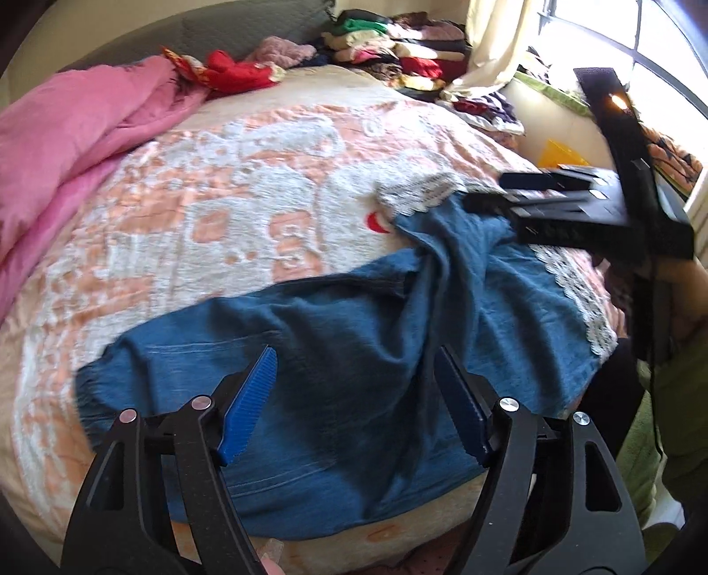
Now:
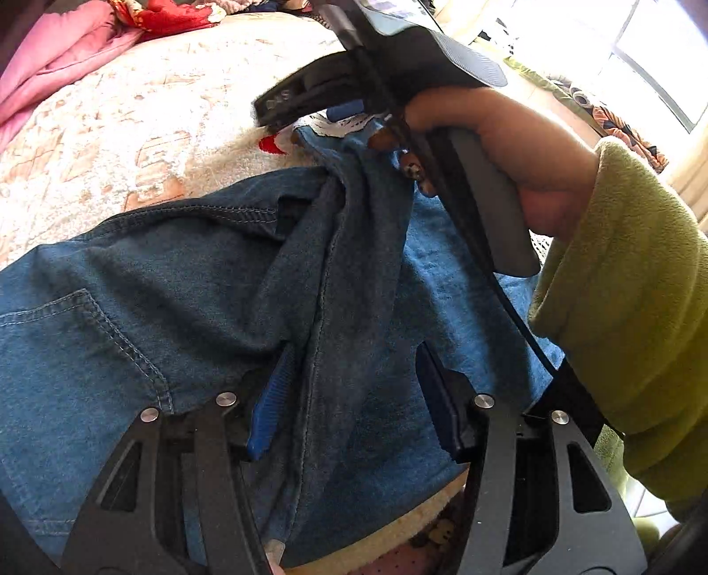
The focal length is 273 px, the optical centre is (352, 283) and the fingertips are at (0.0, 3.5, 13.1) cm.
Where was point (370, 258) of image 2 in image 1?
[460, 309]
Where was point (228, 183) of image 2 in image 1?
[357, 259]
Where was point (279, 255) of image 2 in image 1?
[404, 309]
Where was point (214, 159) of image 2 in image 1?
[337, 237]
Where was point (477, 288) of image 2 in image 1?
[523, 325]
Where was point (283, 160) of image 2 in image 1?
[389, 239]
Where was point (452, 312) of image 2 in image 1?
[507, 342]
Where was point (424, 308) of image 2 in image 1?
[491, 340]
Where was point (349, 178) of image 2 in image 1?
[441, 254]
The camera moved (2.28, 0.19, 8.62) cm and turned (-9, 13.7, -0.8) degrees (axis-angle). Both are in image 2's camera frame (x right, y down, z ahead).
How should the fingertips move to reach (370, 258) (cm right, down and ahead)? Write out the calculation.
Same point in image 1: (460, 309)
Lens distortion: too large to triangulate
Depth: about 12.9 cm
Right of the camera = (x - centre x) * depth / focal length = (370 - 352) * 12.9 / 273 = 0.9 cm
Down from the camera = (y - centre y) * depth / focal length = (258 - 283) * 12.9 / 273 = -1.2 cm
From the fingertips = (right, down, depth) - fingertips = (0.9, -1.2, 12.9) - (0.0, 3.5, 13.1) = (0.9, -4.7, -0.2) cm
Between the fingers? no
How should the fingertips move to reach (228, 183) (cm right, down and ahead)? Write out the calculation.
Same point in image 1: (357, 259)
Lens distortion: too large to triangulate
Depth: about 15.7 cm
Right of the camera: about -8.1 cm
Down from the camera: about -6.5 cm
From the fingertips = (right, down, depth) - fingertips = (-8.1, -6.5, 15.7) - (0.0, 3.5, 13.1) = (-8.1, -10.0, 2.6) cm
Between the fingers? no
